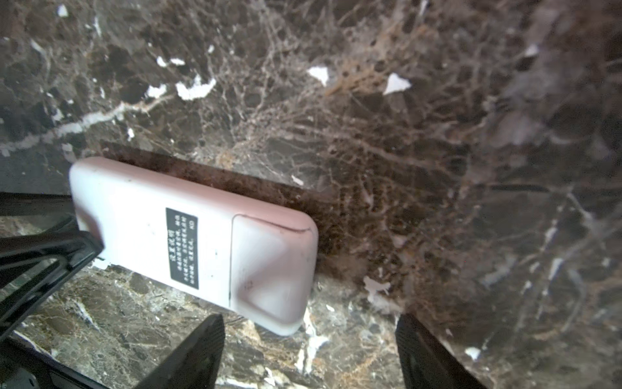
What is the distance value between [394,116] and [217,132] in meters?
0.08

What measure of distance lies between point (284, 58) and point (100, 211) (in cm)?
11.4

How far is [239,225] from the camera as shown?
8.9cm

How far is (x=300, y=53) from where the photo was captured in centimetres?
8.3

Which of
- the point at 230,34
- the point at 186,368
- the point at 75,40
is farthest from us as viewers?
the point at 75,40

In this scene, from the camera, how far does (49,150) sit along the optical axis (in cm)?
13.6

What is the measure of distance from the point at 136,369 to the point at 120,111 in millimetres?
192

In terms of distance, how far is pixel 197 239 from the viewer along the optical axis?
0.10 meters

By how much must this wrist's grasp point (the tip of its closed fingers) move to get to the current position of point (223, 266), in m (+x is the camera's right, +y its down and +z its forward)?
(-0.037, -0.023, 0.004)

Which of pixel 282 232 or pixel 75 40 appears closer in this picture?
pixel 282 232

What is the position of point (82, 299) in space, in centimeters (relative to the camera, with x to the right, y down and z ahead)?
(-18.1, 7.2, 17.4)

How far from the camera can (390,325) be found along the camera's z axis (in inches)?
4.12

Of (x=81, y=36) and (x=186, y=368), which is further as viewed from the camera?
(x=81, y=36)

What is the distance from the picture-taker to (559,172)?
0.07m

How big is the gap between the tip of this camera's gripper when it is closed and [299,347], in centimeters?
4.1

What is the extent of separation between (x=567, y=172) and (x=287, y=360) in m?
0.15

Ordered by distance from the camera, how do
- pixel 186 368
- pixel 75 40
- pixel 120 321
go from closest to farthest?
pixel 186 368
pixel 75 40
pixel 120 321

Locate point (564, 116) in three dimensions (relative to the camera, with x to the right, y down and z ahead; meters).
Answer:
(0.080, -0.025, 0.068)

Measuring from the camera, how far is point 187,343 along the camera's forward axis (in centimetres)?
7.4

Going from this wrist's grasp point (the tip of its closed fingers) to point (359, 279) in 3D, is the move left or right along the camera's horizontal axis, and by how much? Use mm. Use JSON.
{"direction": "right", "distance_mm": 25}

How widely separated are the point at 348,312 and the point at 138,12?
0.16 m

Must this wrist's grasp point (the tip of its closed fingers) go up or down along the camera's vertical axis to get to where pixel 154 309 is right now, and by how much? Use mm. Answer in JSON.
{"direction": "down", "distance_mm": 19}

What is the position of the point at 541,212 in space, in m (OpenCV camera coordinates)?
(0.082, 0.003, 0.076)

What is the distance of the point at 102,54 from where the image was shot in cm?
10.7

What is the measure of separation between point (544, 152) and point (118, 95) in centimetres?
18.3

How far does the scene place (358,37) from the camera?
0.08m

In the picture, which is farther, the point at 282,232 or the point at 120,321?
the point at 120,321
